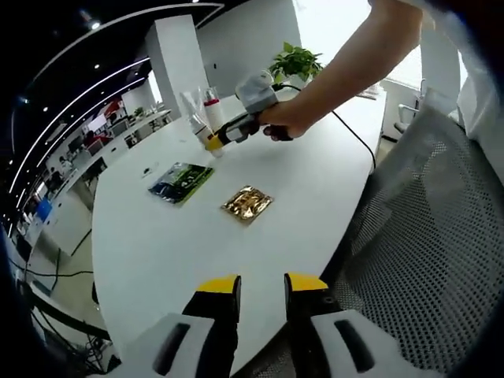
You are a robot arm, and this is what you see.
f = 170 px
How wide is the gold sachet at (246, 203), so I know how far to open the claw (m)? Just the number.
0.058

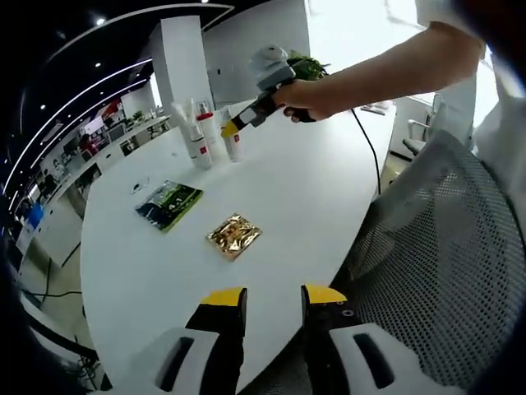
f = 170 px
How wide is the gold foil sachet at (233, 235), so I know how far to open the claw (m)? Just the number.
0.061

